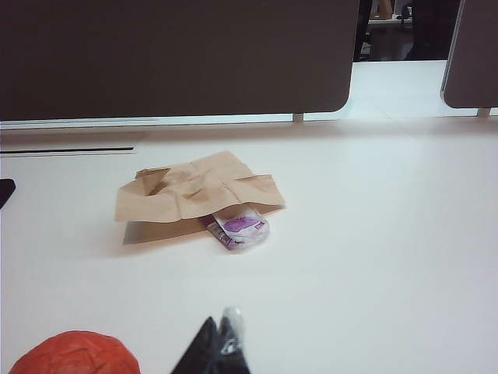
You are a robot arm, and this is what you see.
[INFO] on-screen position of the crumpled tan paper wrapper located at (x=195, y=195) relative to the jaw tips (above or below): above
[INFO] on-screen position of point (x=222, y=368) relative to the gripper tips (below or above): below
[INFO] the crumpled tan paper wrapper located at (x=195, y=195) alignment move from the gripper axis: 3 inches to the left, 6 inches down
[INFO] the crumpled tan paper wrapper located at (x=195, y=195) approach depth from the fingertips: 12 inches
